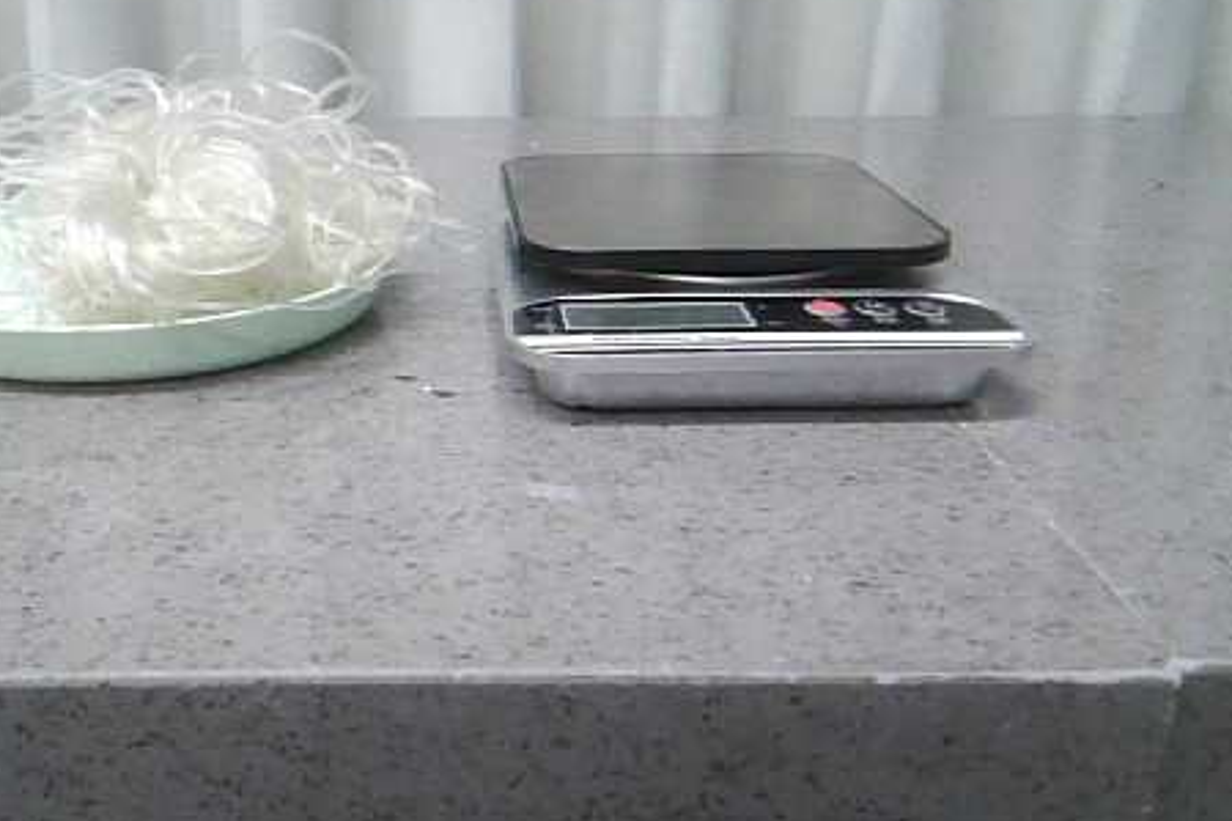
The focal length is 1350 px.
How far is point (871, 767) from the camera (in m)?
0.27
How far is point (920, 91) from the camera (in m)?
0.84
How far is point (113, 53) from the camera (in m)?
0.85
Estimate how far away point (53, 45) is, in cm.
83.1
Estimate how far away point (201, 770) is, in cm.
26.5
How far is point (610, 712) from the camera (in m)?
0.26
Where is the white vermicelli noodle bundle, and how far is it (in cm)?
(251, 177), 39.6 cm
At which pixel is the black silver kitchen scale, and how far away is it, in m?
(646, 281), 0.420 m
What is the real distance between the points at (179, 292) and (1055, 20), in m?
0.72
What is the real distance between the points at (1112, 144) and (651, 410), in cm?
62.4
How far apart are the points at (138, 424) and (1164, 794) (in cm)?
27.2
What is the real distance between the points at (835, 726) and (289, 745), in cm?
10.6
